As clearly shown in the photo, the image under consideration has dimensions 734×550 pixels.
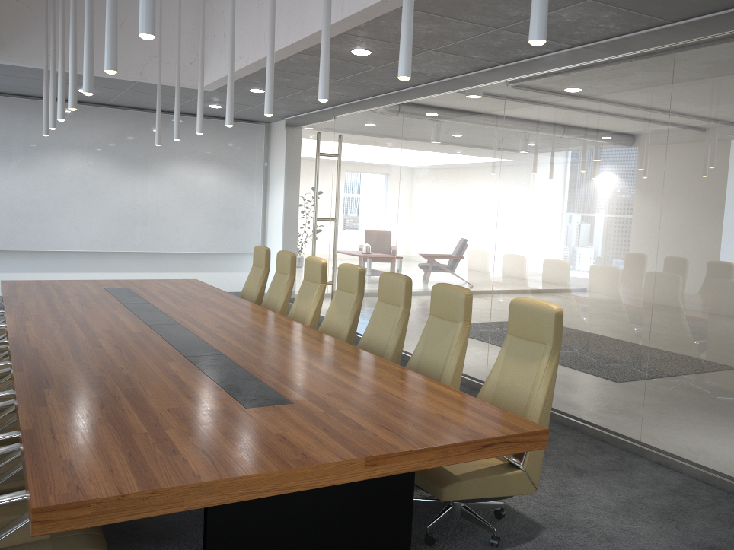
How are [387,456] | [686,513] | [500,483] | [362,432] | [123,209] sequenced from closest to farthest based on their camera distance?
[387,456], [362,432], [500,483], [686,513], [123,209]

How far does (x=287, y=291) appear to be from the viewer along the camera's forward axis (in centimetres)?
759

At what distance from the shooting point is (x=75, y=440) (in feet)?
9.37

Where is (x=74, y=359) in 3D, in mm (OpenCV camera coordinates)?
(-1849, 534, 4253)

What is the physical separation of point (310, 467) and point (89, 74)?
334cm

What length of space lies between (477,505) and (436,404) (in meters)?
0.99

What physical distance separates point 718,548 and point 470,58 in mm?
4822

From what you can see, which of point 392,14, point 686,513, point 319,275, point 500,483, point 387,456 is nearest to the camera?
point 387,456

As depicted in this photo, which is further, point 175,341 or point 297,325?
point 297,325

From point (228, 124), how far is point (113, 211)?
6393mm

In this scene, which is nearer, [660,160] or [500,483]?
[500,483]

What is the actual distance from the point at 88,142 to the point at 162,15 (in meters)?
3.41

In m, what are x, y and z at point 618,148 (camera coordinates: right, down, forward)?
(2.16, -1.09, 5.81)

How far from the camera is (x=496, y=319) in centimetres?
721

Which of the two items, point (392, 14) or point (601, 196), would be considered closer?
point (392, 14)

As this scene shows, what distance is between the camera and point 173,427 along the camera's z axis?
10.1ft

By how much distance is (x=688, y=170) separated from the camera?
5.24 metres

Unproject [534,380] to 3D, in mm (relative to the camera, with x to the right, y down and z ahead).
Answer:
(1041, 656, 4198)

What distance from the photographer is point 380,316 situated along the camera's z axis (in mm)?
5773

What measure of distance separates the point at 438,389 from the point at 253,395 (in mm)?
1083

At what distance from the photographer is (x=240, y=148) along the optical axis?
12.7m

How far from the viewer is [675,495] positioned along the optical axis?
486 cm

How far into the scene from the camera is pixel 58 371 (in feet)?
12.9
